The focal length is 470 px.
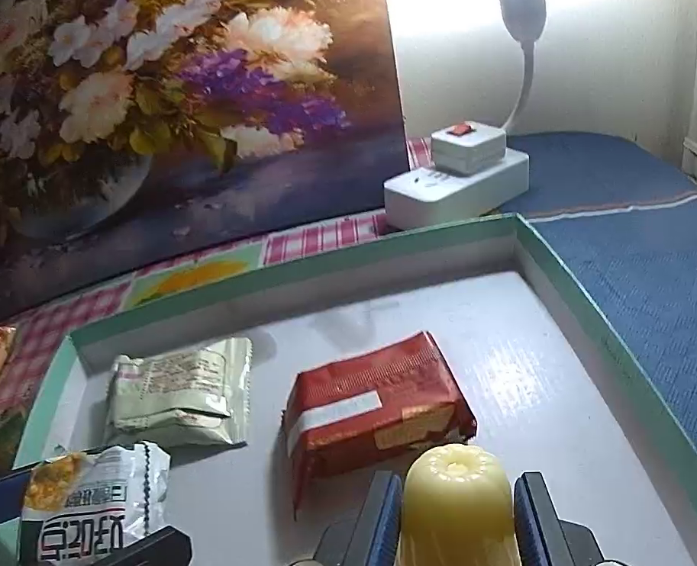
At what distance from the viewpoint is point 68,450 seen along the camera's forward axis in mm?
228

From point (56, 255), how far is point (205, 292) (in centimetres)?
22.4

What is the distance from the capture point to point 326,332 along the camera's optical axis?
25.2 centimetres

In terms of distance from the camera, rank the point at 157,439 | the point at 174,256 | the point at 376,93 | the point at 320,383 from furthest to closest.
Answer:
the point at 174,256 → the point at 376,93 → the point at 157,439 → the point at 320,383

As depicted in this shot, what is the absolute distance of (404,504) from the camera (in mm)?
109

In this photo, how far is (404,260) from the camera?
26.6cm

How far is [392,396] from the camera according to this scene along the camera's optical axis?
0.173 m

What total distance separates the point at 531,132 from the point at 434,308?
30.8 cm

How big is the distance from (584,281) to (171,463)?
24.3 centimetres

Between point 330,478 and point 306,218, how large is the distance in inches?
9.03

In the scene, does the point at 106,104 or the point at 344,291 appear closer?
the point at 344,291

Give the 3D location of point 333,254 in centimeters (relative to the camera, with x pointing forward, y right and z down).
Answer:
(26.4, -0.8, -1.6)

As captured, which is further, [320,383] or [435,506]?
[320,383]

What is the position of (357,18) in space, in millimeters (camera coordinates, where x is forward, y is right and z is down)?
(311, -4, -198)

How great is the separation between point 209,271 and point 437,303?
0.180 metres

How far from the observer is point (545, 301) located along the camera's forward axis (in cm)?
23.2

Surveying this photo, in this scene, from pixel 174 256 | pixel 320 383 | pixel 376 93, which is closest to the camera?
pixel 320 383

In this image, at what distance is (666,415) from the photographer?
0.133 metres

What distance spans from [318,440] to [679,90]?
1.717 feet

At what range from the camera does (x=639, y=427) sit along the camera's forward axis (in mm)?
151

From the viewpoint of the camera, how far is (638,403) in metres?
0.152

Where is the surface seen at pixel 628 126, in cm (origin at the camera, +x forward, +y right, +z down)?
(43.6, 29.8, -19.0)

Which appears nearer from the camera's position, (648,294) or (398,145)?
(648,294)
